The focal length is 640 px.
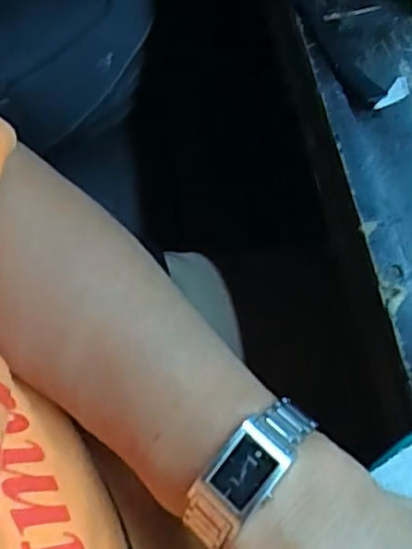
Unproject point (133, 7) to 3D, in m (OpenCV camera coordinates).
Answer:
(-0.065, -0.235, 0.546)

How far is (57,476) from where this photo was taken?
26.3cm

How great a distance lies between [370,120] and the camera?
341 millimetres

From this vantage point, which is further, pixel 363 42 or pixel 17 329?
pixel 363 42

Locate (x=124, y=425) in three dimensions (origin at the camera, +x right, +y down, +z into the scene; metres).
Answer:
(-0.030, 0.055, 0.255)

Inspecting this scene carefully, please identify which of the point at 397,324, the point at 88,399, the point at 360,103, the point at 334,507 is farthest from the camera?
the point at 360,103

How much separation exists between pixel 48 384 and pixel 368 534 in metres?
0.134

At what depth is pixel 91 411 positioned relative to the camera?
0.268 metres

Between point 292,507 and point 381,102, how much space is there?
0.215 meters

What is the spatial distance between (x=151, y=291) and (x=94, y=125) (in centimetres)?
34.5

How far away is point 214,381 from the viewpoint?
0.818ft

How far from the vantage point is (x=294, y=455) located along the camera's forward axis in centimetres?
23.2

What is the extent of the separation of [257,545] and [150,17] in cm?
44.3

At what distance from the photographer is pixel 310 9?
1.189ft

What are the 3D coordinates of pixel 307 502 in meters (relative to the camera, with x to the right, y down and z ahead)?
(0.035, 0.075, 0.228)

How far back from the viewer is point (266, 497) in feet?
0.742

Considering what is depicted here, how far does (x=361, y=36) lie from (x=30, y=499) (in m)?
0.283

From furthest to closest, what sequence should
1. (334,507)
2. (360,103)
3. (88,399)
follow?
(360,103)
(88,399)
(334,507)

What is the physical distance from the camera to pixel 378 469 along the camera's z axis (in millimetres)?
267

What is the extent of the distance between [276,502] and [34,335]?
11.4 cm

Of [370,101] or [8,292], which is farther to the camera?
[370,101]

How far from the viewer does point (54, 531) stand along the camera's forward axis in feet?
0.828

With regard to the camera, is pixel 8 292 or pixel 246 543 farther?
pixel 8 292
